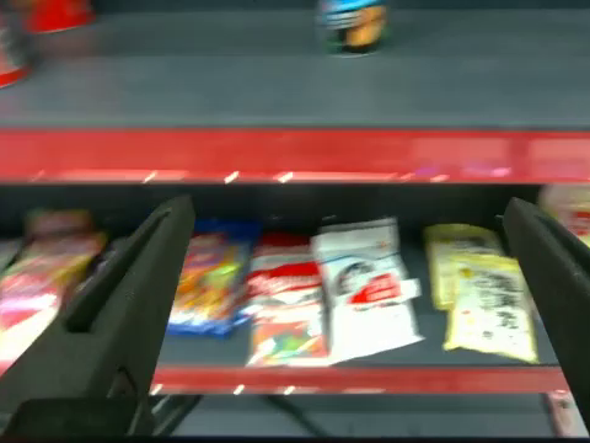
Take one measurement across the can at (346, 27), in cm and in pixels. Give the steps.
Real span ≈ 6.6 cm
Edges: (321, 27), (385, 27)
Span in the image = 385 - 321 = 64 px
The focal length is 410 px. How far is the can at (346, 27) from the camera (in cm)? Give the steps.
Distance from the camera = focal length · real span / span in the image = 410 · 6.6 / 64 = 42.3 cm
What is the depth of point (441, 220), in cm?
79.1
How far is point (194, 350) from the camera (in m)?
0.627
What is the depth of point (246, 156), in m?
0.322
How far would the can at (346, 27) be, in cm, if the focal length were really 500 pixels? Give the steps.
Distance from the camera = focal length · real span / span in the image = 500 · 6.6 / 64 = 51.6 cm
